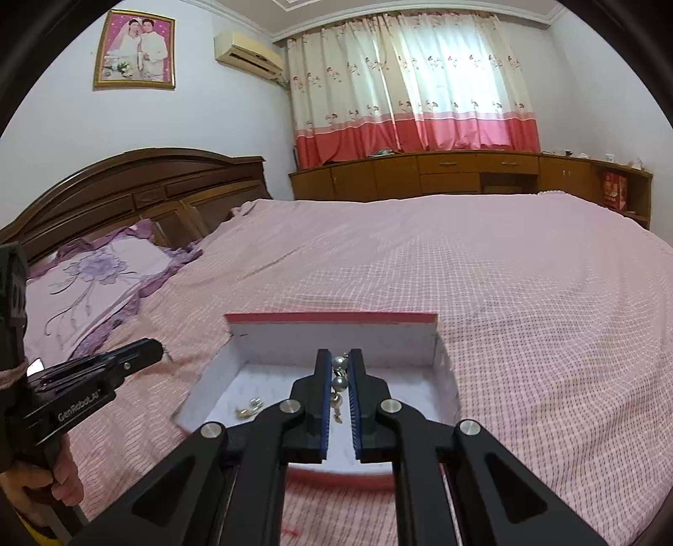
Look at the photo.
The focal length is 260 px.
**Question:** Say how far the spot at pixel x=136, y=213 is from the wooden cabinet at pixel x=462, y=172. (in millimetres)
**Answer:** 2191 mm

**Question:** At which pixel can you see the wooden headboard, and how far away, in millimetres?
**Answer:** x=139, y=185, 815 mm

